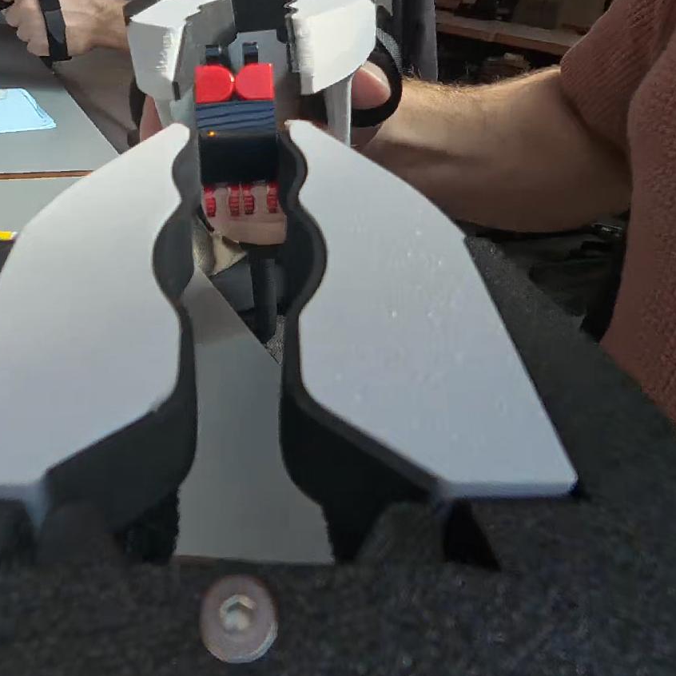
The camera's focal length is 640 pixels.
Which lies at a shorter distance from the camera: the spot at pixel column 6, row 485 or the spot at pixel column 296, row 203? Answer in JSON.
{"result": "spot at pixel column 6, row 485"}

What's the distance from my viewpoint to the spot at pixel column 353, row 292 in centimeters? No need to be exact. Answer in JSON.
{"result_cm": 9}

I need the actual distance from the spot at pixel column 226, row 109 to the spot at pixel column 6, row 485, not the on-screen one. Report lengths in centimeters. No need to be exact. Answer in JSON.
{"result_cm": 8}

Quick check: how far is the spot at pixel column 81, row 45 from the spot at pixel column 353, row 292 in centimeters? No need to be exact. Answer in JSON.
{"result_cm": 70}

